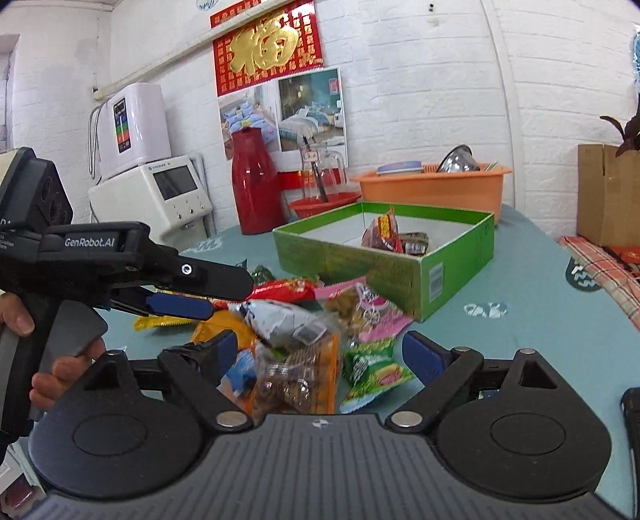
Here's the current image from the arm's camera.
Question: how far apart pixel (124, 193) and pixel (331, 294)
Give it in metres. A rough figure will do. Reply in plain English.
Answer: Going straight from pixel (124, 193) to pixel (331, 294) covers 0.85 metres.

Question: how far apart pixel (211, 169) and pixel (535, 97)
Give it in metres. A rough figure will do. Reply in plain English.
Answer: Going straight from pixel (211, 169) to pixel (535, 97) covers 1.00 metres.

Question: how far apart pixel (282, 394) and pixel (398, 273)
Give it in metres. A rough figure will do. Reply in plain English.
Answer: Going straight from pixel (282, 394) to pixel (398, 273) covers 0.17 metres.

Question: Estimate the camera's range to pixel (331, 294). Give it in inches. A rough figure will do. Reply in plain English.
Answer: Measured from the camera, pixel (331, 294) is 11 inches away.

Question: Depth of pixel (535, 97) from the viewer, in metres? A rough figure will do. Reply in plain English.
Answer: Pixel (535, 97) sits 0.54 metres from the camera.

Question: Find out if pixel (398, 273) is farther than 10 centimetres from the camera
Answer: Yes.

